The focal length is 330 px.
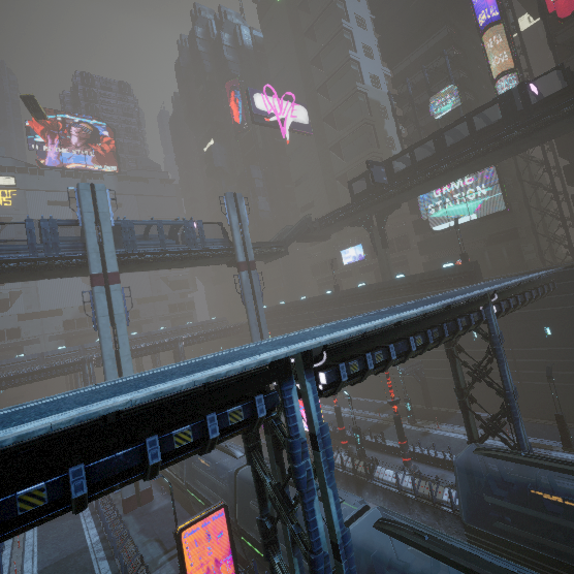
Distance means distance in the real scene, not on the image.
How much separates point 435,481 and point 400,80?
48.6 meters

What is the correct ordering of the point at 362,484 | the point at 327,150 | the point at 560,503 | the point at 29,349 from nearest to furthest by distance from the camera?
the point at 560,503
the point at 362,484
the point at 327,150
the point at 29,349

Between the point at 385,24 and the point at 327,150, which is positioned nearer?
the point at 385,24

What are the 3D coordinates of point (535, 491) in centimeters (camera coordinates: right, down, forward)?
(970, 798, 1313)

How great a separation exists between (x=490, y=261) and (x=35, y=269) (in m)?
45.9

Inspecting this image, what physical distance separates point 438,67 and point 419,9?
31.2 feet

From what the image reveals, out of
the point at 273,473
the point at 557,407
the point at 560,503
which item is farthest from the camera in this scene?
the point at 557,407

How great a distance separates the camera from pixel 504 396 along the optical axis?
57.6ft

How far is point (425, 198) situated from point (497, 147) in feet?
50.3

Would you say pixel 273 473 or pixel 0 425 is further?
pixel 273 473

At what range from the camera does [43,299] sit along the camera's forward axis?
7993 centimetres

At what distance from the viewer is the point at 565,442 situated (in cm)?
2270

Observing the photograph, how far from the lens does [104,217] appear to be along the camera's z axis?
94.6 ft

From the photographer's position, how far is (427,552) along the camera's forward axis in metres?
10.5

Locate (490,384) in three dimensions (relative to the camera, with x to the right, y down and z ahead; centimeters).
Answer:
(1106, 526, 1803)

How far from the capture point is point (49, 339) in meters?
79.3

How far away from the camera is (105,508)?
27077mm

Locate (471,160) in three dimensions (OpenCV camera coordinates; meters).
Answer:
(17.14, -11.79, 30.18)

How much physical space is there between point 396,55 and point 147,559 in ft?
198

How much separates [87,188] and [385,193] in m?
30.0

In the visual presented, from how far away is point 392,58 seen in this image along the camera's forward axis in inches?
1812

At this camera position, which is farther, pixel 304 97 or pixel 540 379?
pixel 304 97

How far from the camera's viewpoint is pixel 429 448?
88.2 ft
